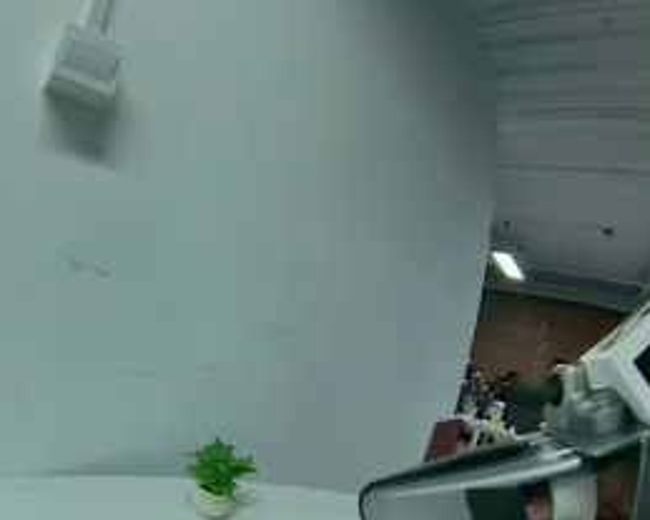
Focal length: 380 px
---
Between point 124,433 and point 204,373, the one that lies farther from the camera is point 204,373.
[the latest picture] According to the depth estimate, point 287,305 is 80.0 cm from the camera.
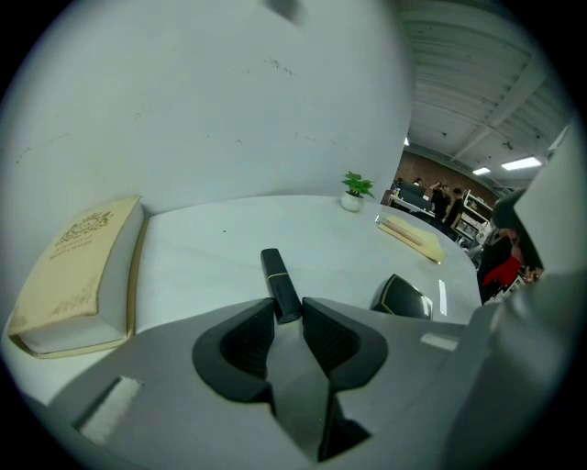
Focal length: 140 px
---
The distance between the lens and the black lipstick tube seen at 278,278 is 12.7 cm.
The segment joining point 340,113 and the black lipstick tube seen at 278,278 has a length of 55.3 cm.
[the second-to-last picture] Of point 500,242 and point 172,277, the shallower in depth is point 172,277.
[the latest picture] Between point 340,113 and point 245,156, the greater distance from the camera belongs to point 340,113.
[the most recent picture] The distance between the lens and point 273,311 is 11.1 cm.
